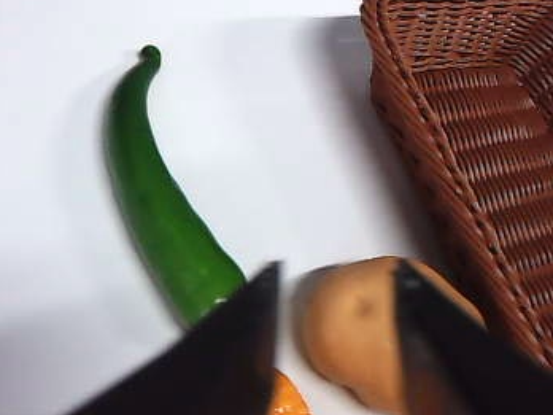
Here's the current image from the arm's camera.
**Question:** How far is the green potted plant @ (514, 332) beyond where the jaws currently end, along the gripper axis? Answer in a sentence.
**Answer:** This image doesn't seem to have a green potted plant in it.

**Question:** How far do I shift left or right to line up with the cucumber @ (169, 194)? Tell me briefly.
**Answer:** 7.5cm left or so.

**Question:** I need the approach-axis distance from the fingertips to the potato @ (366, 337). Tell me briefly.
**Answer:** 14.4cm more.

